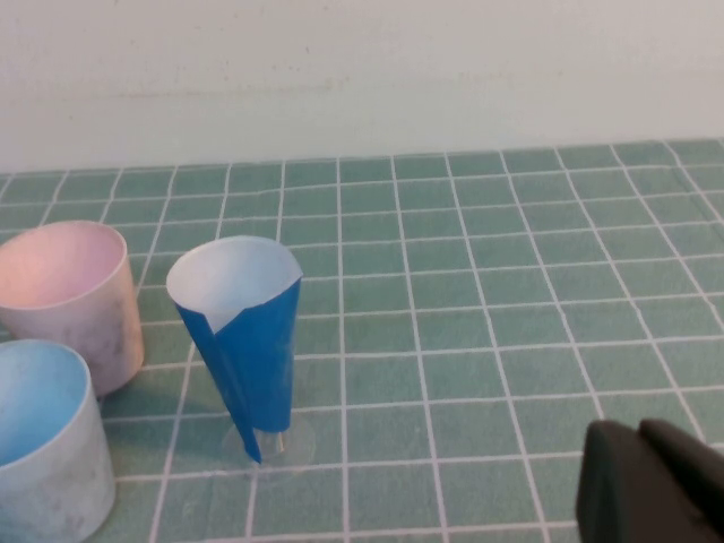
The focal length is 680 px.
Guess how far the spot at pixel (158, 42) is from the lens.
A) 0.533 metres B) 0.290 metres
A

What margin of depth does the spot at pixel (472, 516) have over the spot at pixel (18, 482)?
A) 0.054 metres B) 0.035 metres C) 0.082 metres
A

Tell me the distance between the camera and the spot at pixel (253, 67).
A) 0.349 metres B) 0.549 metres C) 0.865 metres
B

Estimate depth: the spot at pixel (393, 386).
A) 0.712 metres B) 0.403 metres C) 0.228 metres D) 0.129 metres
B

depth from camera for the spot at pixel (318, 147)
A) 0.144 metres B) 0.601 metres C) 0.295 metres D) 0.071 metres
B

